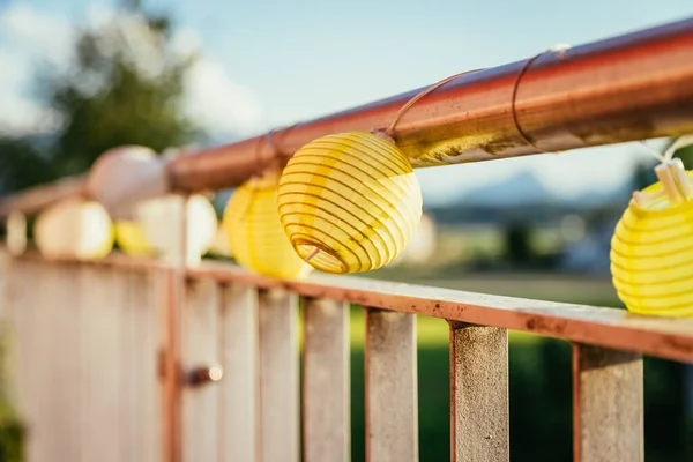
The span of the yellow paper lantern seen at (349, 202) from edge to edge is 77 millimeters.
The width of the white lantern seen at (171, 225) is 73 millimeters.
The 3D distance between the white lantern seen at (171, 225) and the yellow paper lantern seen at (349, 202) comes to 457 millimeters.
The distance from the camera to the yellow paper lantern seen at (349, 202) is 662 millimeters.
